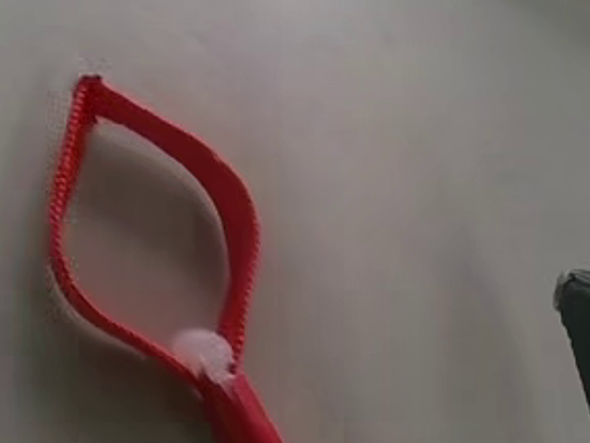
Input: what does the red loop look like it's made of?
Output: woven fabric ribbon
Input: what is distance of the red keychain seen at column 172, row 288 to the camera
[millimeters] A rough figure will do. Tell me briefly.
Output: The red keychain seen at column 172, row 288 sits 124 millimetres from the camera.
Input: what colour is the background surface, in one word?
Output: grey
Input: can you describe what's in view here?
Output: a red strap forms a pointed loop on a plain greyish surface, with a whitish blob where its two sides meet. a dark, rounded tip pokes in from the right edge. the picture is a bit blurry and the rest of the surface is empty.
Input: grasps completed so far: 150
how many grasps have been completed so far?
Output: 150 grasps
